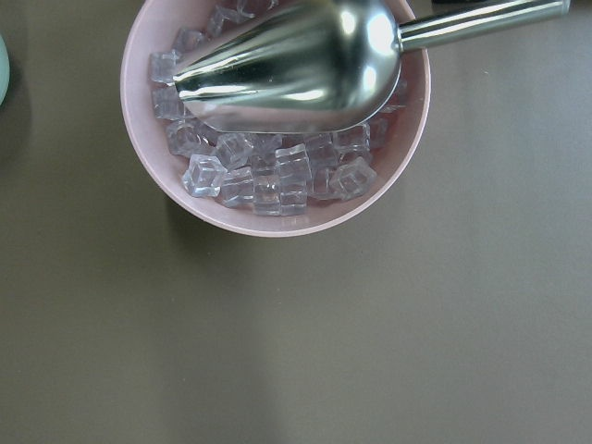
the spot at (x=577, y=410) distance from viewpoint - 36.0 centimetres
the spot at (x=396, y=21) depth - 26.2 centimetres
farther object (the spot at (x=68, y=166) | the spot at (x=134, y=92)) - the spot at (x=68, y=166)
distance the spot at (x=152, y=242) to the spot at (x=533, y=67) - 36.2 centimetres
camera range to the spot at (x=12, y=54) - 37.1 centimetres
